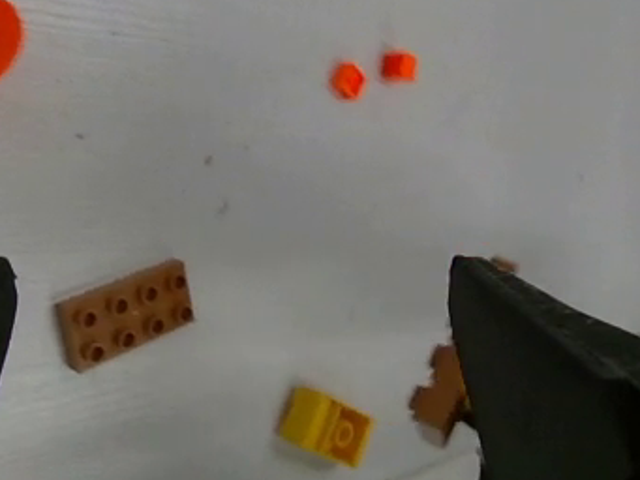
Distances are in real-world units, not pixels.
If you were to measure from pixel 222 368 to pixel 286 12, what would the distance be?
19.2 cm

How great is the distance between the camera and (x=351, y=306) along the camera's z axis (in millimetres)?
451

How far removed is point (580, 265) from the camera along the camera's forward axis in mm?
659

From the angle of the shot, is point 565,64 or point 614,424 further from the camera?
point 565,64

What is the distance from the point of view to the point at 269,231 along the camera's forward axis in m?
0.396

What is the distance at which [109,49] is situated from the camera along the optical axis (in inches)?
12.42

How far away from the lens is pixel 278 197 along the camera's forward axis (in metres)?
0.398

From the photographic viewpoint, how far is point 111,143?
1.056 ft

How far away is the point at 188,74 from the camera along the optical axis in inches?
13.66

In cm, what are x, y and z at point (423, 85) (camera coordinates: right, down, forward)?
(6.6, -10.0, 47.6)

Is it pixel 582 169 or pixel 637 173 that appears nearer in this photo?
pixel 582 169

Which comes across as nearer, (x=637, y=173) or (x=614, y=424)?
(x=614, y=424)

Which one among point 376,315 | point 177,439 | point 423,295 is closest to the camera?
point 177,439

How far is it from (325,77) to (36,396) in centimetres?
22.7

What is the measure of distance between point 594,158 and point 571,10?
0.131 meters

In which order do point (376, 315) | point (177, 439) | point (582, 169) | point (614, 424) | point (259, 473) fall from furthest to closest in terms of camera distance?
point (582, 169)
point (376, 315)
point (259, 473)
point (177, 439)
point (614, 424)

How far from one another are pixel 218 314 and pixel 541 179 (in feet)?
1.073

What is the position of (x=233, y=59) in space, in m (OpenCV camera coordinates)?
(-0.044, -0.092, 0.366)

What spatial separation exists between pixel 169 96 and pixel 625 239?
0.526 m

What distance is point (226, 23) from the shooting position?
35.9 centimetres

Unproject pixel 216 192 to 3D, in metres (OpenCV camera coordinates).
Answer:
(-0.052, -0.024, 0.368)

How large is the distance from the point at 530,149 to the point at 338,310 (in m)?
0.233

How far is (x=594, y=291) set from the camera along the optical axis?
2.236ft
